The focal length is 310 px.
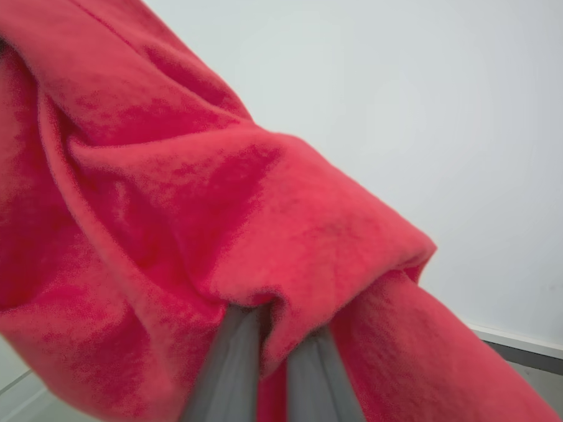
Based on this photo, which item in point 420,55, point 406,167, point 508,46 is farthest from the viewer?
point 406,167

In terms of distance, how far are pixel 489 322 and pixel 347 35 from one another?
0.665 metres

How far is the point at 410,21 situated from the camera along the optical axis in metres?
0.524

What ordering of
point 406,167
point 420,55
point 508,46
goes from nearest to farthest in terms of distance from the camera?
1. point 508,46
2. point 420,55
3. point 406,167

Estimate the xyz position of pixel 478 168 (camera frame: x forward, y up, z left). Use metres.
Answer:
(0.551, 0.077, -0.354)

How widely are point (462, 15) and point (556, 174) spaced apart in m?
0.298

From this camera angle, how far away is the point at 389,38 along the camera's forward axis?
1.805ft

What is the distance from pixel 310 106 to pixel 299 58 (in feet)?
0.319

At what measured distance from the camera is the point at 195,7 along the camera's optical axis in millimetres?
734

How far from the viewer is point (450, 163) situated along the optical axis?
57.4 cm

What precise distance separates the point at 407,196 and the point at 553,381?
461mm

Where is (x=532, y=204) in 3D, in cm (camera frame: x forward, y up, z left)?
(52.6, 1.1, -43.9)

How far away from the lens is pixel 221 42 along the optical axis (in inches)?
28.98

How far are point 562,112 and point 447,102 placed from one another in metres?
0.166

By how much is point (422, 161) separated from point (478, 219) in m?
0.156

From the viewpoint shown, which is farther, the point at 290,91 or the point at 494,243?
the point at 290,91

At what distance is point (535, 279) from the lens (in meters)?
0.566

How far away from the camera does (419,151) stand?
1.948 feet

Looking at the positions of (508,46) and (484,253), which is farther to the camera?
(484,253)

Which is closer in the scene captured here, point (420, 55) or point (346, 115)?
point (420, 55)

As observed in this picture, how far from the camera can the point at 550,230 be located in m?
0.525

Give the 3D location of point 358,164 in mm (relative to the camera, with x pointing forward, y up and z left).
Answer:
(671, 101, -166)

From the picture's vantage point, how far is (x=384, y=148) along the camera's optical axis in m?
0.628
